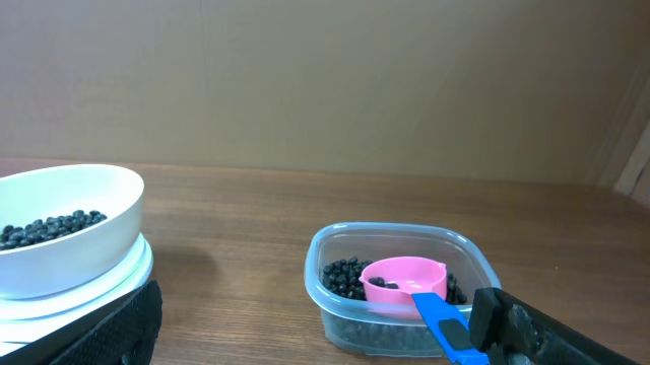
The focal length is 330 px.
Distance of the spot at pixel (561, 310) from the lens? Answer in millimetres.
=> ~341 millimetres
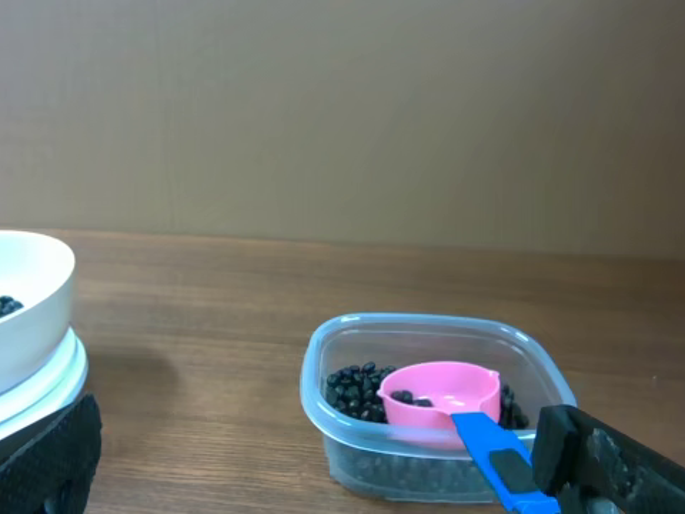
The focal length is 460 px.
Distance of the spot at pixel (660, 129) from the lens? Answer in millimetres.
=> ~577 millimetres
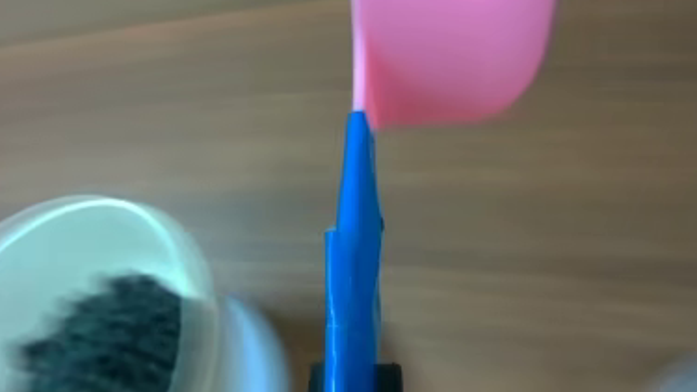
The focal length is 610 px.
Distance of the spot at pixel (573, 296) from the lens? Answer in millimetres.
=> ~306 millimetres
